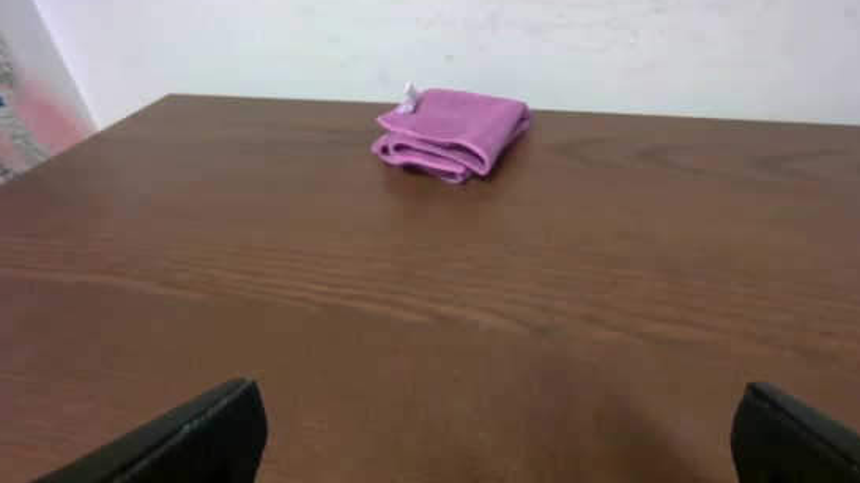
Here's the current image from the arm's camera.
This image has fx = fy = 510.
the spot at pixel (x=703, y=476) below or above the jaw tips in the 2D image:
below
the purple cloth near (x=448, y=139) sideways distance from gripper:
42 millimetres to the left
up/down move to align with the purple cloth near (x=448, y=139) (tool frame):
58 millimetres down
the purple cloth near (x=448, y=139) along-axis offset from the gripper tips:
368 millimetres
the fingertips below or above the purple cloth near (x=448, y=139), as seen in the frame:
below
